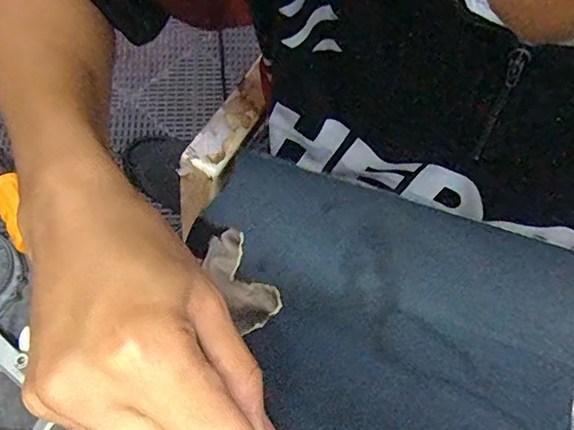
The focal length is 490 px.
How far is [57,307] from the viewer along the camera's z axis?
0.497ft

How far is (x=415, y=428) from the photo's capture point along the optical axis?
27.5 centimetres

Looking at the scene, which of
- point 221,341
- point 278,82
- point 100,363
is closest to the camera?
point 100,363

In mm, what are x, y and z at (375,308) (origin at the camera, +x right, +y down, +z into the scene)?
(54, 59, 311)

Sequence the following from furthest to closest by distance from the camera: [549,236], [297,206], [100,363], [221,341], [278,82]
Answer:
[297,206], [278,82], [549,236], [221,341], [100,363]

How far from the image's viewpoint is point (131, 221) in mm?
173

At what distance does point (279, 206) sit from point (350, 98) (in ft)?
0.302

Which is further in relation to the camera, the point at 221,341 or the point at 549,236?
the point at 549,236

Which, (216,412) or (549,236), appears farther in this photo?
(549,236)

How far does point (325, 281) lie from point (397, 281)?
1.75 inches

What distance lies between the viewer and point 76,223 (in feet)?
0.565

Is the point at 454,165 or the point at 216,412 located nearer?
the point at 216,412

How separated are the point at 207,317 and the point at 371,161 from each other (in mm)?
174

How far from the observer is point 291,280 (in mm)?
326

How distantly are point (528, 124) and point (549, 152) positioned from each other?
0.018m

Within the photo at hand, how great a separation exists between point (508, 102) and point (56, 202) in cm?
22.4

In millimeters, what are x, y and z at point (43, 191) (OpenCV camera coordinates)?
(-97, -10, 186)

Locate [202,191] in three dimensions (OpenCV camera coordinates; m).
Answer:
(-0.082, -0.022, 0.468)

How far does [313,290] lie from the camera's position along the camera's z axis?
0.321 m

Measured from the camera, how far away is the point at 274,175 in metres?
0.356

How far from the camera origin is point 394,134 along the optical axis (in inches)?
11.68

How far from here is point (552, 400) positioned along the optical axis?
0.258 m

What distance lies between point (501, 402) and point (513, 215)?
10.0 centimetres
